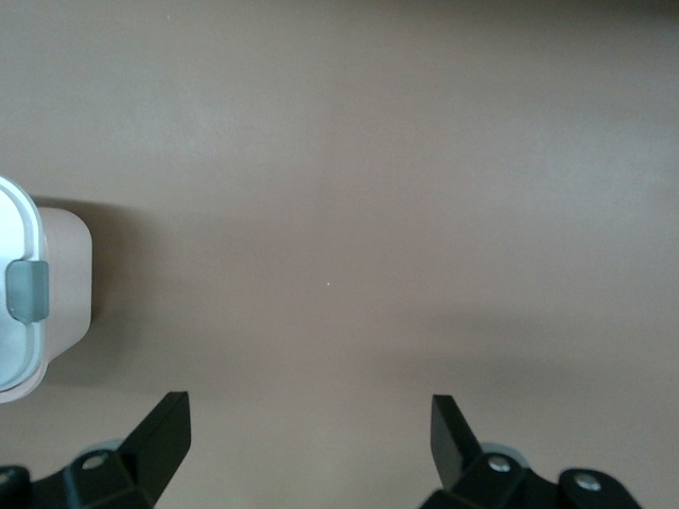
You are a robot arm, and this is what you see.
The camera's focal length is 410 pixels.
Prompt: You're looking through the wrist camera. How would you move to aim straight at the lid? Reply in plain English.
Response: 313 mm to the left and 7 mm up to line up with the lid.

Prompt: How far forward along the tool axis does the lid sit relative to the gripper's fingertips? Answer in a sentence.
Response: It's 260 mm.

